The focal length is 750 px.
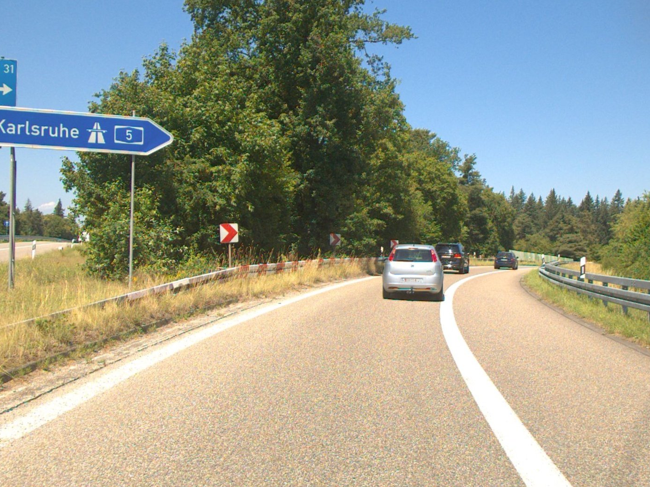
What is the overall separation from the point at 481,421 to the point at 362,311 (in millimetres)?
9470

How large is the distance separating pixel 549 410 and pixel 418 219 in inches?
2450

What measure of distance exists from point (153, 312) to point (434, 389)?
6.11 metres

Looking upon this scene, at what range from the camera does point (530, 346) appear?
11.2 m

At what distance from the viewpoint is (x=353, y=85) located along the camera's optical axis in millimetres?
33035

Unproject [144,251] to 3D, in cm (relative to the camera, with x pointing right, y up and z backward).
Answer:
(-486, -21, -2052)

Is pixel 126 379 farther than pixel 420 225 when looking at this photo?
No

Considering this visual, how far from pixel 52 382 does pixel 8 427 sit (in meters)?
1.63

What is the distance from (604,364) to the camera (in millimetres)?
9525

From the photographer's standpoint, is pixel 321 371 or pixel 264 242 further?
pixel 264 242

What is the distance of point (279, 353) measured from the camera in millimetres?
9774

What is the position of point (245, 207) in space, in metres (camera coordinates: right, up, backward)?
(-2.80, 1.21, -26.65)

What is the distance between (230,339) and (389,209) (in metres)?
52.1

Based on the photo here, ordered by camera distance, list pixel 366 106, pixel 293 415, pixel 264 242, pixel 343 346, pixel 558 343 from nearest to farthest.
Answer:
pixel 293 415
pixel 343 346
pixel 558 343
pixel 264 242
pixel 366 106

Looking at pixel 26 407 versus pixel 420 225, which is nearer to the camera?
pixel 26 407

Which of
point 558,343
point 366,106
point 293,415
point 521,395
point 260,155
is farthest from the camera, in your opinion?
point 366,106

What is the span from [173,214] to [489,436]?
16746 millimetres

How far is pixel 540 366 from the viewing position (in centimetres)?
922

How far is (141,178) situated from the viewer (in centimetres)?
2149

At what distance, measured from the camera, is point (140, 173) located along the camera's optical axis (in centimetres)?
2189

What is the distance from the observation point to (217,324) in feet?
41.2

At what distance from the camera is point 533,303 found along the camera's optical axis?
19625mm

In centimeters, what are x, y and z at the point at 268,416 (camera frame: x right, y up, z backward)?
(-47, -138, -632)
